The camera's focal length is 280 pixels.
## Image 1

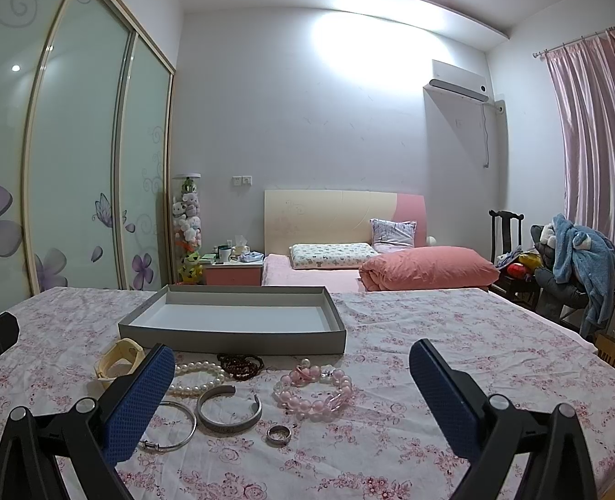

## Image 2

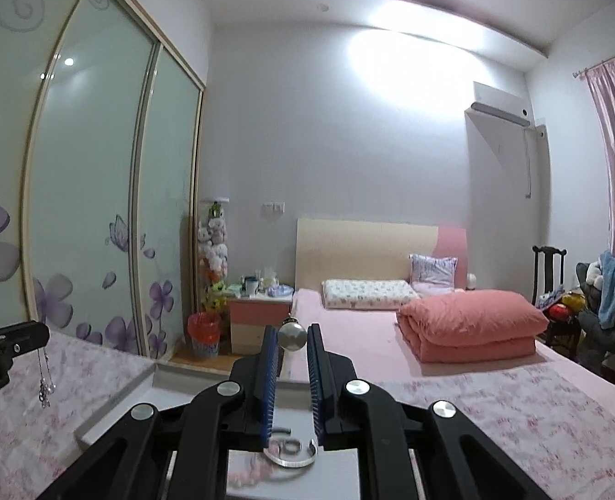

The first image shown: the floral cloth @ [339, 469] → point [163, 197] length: 2.51 meters
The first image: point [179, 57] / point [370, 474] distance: 3.13 meters
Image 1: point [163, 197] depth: 2.23 meters
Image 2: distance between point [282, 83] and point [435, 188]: 1.63 meters
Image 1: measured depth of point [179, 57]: 2.11 meters
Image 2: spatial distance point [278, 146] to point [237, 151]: 0.35 meters
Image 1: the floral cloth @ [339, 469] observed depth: 0.17 meters
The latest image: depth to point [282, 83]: 2.22 meters
